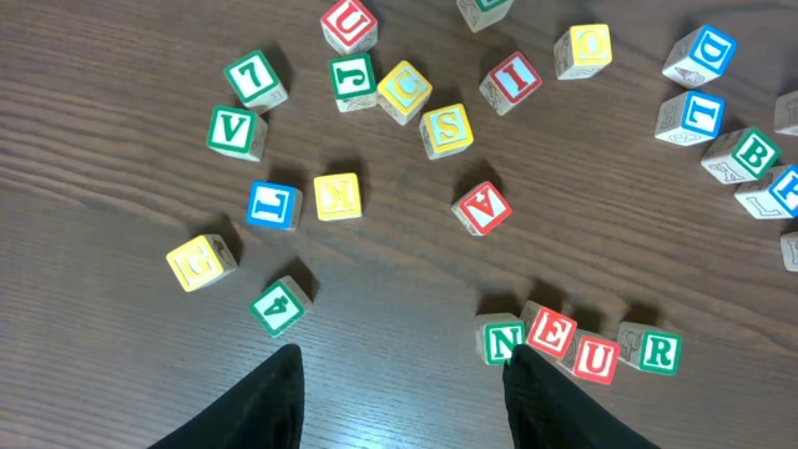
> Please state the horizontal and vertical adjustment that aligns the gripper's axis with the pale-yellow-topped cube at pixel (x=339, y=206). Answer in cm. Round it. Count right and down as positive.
(-4, 4)
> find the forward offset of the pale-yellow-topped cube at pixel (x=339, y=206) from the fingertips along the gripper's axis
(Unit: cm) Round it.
19
